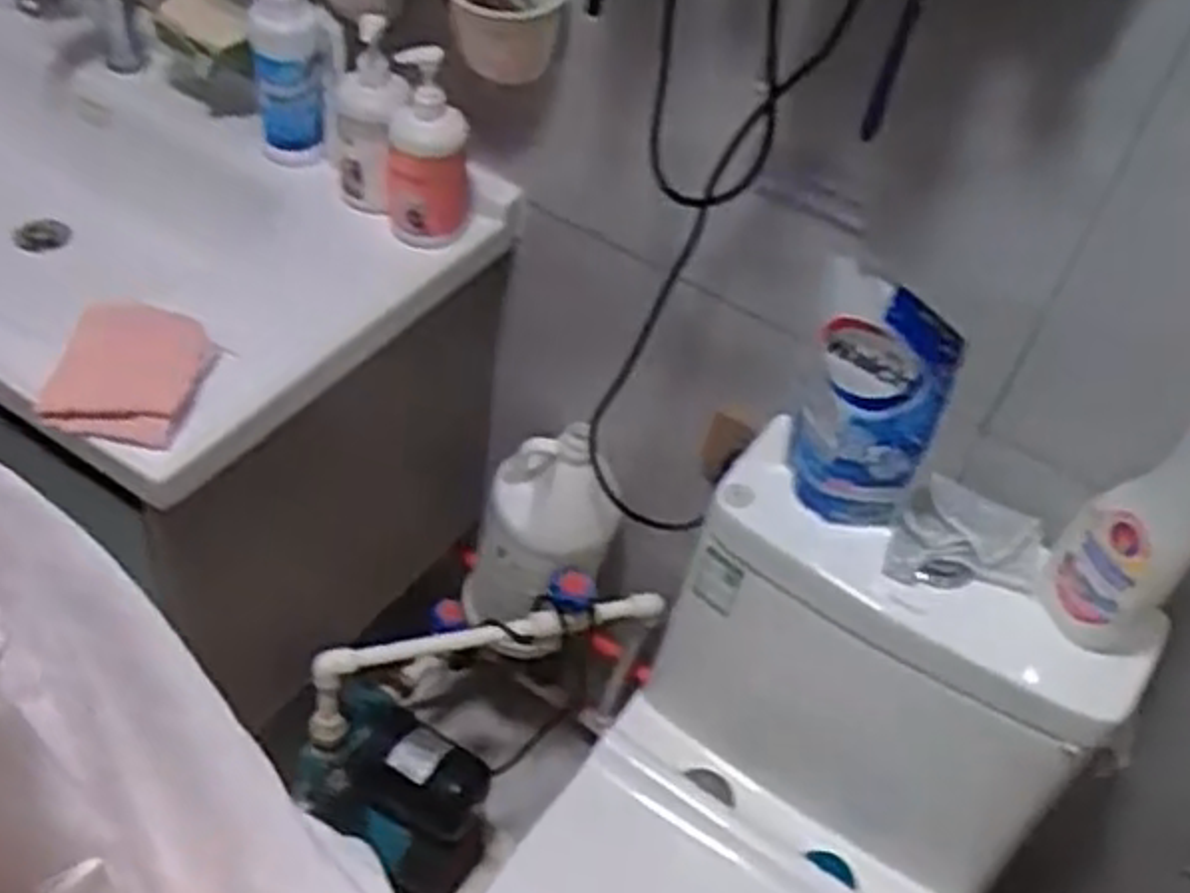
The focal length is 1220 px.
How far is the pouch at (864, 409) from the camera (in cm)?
101.0
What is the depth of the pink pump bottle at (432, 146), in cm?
115.3
